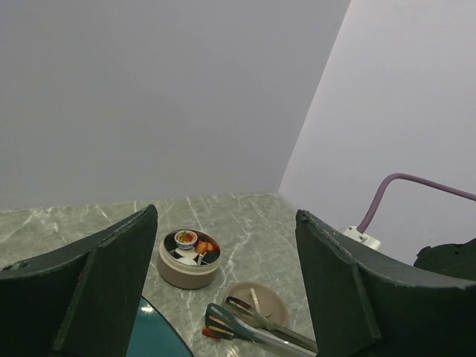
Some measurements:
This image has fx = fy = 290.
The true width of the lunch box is 11 cm.
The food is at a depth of 55 cm.
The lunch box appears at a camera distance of 49 cm.
